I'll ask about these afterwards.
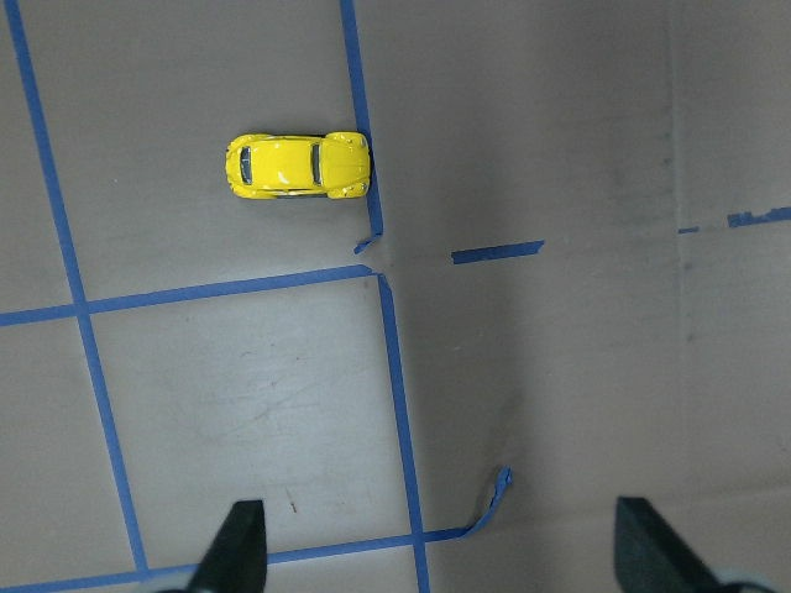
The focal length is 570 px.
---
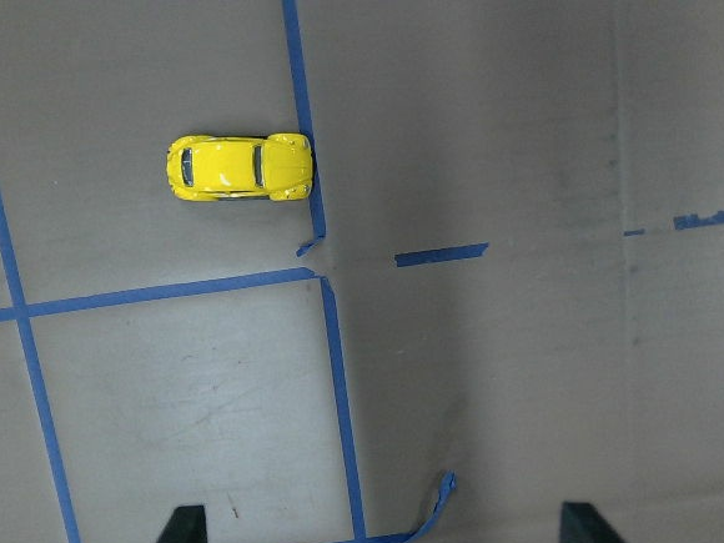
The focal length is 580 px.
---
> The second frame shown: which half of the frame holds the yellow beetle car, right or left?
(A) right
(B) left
(B)
